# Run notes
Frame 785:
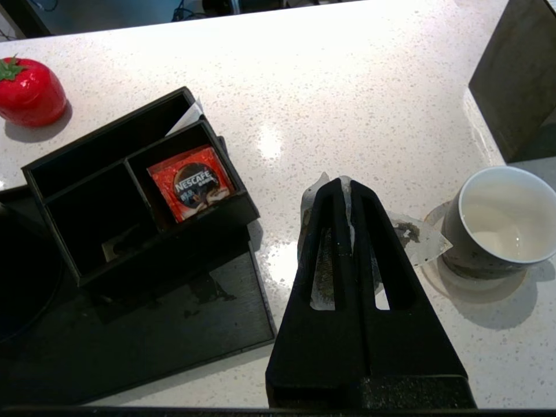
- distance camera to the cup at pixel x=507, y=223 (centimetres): 33
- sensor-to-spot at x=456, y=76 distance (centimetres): 49
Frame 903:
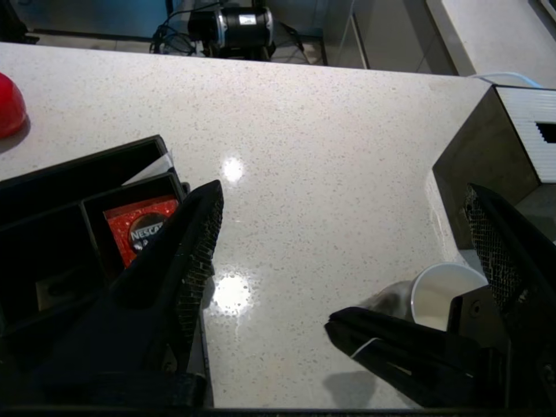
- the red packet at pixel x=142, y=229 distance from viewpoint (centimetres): 36
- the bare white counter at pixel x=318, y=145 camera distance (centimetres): 51
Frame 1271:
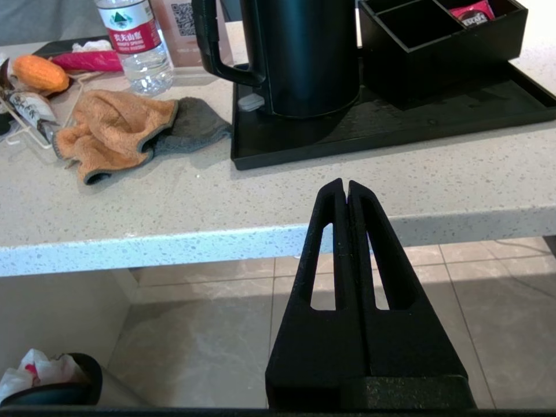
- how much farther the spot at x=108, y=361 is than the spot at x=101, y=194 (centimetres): 88
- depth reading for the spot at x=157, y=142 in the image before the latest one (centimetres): 36
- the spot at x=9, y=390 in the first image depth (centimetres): 36
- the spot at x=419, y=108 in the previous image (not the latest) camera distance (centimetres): 57
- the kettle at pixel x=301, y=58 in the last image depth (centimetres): 41
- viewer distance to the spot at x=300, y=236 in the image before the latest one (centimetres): 44
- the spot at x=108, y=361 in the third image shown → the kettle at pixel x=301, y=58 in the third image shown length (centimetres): 126
